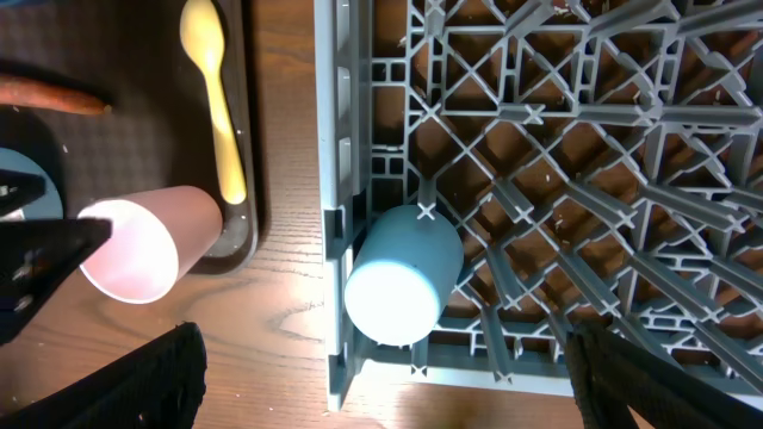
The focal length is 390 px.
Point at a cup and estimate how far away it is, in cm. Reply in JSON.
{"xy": [165, 219], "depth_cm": 25.5}
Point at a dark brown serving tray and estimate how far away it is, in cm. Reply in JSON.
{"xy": [99, 47], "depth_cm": 30.9}
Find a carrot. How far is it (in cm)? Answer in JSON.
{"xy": [28, 93], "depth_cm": 30.9}
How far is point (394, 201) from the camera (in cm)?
30.3
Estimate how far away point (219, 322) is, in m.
0.371
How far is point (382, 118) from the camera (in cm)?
29.1
